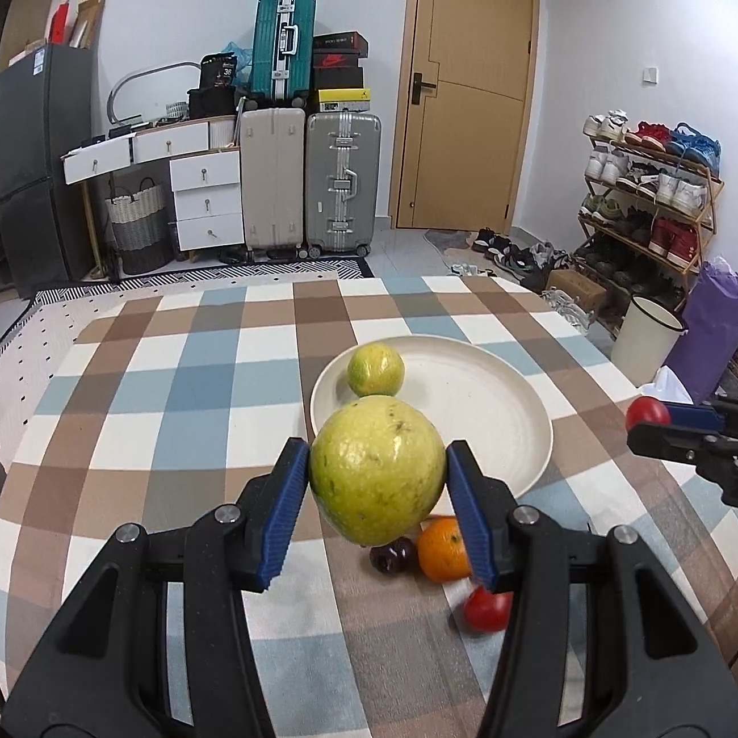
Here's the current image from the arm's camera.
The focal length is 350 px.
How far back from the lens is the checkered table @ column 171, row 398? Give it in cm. It's about 28.3 cm away.
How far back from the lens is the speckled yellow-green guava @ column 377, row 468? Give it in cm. It's about 9.9 cm away.
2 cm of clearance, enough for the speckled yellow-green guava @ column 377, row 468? no
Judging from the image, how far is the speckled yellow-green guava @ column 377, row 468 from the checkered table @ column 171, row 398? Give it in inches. It's about 10.4 in.
